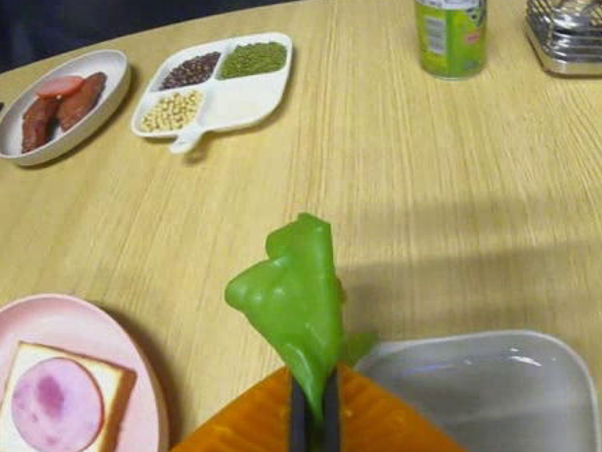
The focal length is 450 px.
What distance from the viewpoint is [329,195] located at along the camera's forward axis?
316mm

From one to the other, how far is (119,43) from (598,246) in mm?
700

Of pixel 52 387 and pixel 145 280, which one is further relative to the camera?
pixel 145 280

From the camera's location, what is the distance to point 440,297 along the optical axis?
251mm

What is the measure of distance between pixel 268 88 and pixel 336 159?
0.12 metres

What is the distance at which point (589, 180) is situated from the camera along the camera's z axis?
0.868 feet

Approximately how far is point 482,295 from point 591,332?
7.2 centimetres

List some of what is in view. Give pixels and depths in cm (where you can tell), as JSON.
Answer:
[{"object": "wooden tabletop", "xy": [523, 197], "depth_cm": 27.3}, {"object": "wire basket", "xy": [578, 19]}, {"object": "pale grey tray", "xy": [523, 402], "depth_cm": 19.0}]

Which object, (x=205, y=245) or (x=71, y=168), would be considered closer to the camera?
(x=205, y=245)

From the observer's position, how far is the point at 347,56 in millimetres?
413

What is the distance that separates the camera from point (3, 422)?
23.3 centimetres

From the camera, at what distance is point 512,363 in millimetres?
203

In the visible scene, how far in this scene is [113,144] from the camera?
43.1cm

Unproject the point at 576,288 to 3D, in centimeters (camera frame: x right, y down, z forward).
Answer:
(16.2, 4.6, 22.8)

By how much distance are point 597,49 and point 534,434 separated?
328mm

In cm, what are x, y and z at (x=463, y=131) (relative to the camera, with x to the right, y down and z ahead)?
(12.4, -8.1, 31.9)

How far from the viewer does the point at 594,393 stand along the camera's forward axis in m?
0.17

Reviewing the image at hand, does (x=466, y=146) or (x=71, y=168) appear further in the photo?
(x=71, y=168)
